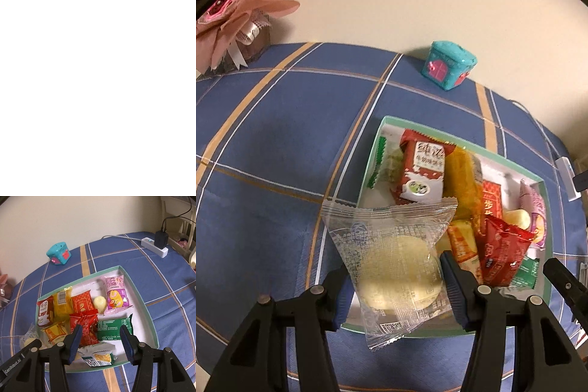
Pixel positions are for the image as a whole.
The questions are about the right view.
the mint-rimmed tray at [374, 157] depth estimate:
8 in
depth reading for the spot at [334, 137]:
9 in
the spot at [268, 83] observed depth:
9 in
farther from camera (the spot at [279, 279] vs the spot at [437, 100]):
The spot at [437, 100]
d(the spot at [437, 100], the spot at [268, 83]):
12 in
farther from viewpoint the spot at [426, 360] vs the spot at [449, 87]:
The spot at [449, 87]
